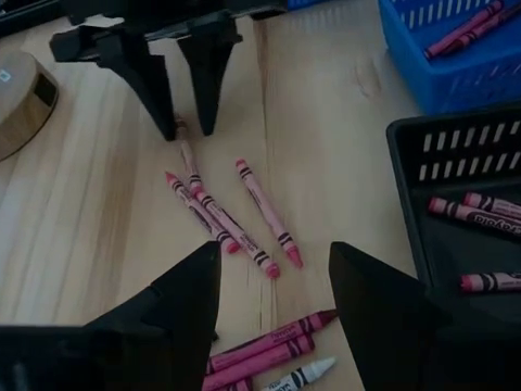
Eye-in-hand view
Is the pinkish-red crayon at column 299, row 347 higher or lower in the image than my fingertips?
Lower.
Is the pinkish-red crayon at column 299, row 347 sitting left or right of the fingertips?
Right.
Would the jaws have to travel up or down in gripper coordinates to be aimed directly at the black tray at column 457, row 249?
Down.
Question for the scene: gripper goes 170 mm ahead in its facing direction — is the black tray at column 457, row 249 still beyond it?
No.
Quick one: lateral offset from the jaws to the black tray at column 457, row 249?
Right: 107 mm.
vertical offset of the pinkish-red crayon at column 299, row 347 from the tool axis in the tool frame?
Down: 85 mm.
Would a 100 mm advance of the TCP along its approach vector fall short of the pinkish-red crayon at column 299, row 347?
No.
